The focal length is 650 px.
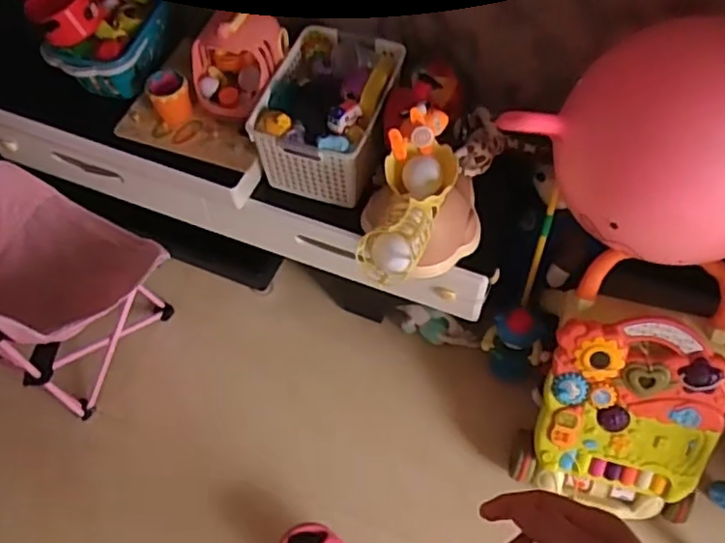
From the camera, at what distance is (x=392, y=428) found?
61.32 inches

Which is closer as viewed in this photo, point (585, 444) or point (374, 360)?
point (585, 444)

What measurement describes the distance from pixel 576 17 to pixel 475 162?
325 millimetres

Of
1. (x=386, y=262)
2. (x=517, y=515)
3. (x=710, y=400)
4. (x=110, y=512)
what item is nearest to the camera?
(x=517, y=515)

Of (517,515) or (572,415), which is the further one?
(572,415)

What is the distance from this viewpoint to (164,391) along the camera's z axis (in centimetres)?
156.9

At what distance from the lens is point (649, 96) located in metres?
0.95

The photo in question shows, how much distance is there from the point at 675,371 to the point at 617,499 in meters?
0.32

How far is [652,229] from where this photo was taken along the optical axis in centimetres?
100.1

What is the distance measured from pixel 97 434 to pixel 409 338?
2.489ft

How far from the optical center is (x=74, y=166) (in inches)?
57.94

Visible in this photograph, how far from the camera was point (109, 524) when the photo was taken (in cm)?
147.5

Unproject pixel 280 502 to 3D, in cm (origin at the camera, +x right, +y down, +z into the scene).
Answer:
(-19.7, 55.9, 156.0)

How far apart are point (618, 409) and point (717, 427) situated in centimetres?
17.1

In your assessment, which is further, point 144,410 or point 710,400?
point 144,410

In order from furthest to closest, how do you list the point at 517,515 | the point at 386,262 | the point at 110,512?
the point at 110,512 → the point at 386,262 → the point at 517,515

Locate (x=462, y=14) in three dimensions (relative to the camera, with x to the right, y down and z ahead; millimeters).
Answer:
(194, -499, 1254)

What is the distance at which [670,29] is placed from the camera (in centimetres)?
90.8

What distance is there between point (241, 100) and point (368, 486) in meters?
0.93

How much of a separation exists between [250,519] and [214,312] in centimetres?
50.4

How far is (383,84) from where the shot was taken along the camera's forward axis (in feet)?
3.95

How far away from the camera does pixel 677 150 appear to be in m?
0.96

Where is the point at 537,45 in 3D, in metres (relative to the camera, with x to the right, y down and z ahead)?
(0.341, -0.438, 1.255)
